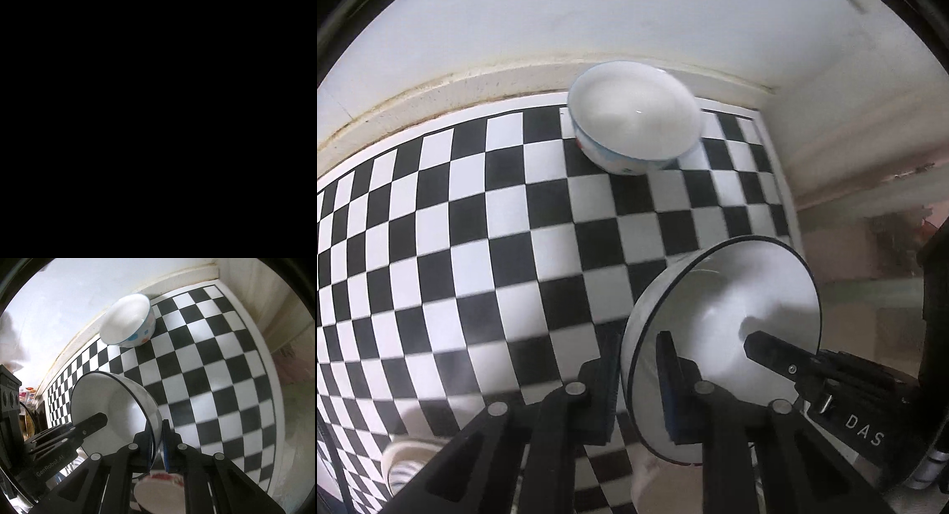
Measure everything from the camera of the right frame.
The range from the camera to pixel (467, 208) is 8.3 in.
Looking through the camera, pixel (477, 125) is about 8.6 in away.
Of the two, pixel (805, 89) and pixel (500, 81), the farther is pixel (805, 89).
